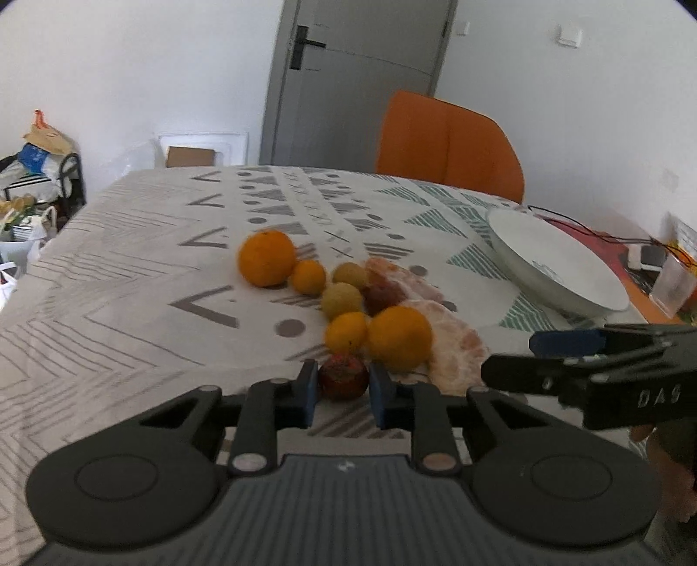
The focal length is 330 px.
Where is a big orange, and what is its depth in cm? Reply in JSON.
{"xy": [267, 258], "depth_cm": 21.4}
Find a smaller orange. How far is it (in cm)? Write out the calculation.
Position in the image: (346, 332)
Edge pixels: (325, 331), (367, 335)
Apparent size = √((367 - 325)² + (335 - 331)²) = 42 px
Real size ≈ 2.4 cm
Distance from the camera = focal length · real size / apparent size = 330 · 2.4 / 42 = 18.9 cm
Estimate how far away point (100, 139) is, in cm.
115.4
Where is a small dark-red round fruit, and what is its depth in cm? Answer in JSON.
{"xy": [343, 377], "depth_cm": 13.9}
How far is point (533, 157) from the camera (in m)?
1.01
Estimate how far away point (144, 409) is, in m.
0.13
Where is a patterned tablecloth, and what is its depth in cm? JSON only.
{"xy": [131, 279], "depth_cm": 19.9}
